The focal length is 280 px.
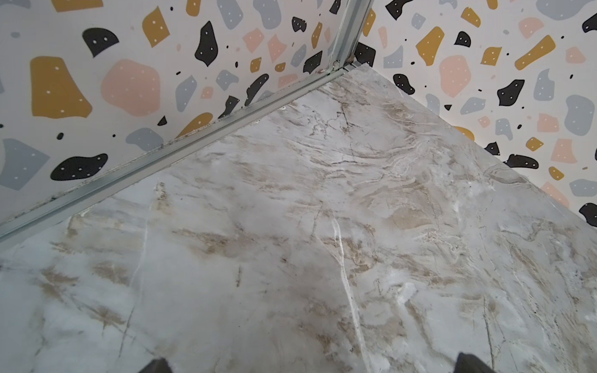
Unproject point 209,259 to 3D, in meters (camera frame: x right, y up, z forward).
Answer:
(-0.072, -0.056, 0.233)

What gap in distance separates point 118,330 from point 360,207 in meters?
0.233

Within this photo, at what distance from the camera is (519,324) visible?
0.881ft

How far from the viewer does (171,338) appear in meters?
0.193

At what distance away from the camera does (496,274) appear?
30.0 centimetres

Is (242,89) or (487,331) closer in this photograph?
(487,331)

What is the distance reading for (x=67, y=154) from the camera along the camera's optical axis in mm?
273

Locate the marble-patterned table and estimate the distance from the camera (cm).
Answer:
[309, 232], 27.3 cm

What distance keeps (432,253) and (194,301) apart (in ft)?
0.784

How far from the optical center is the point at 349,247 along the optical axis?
0.274m

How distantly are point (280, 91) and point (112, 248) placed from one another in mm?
349

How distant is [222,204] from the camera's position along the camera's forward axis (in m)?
0.268

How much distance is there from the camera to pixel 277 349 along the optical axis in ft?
0.668

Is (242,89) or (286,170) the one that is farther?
(242,89)

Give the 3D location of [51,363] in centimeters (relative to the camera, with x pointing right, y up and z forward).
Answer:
(-14.8, -10.0, 17.1)

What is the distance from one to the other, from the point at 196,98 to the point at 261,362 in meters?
0.285

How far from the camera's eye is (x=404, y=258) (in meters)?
0.282

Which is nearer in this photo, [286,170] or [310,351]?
[310,351]
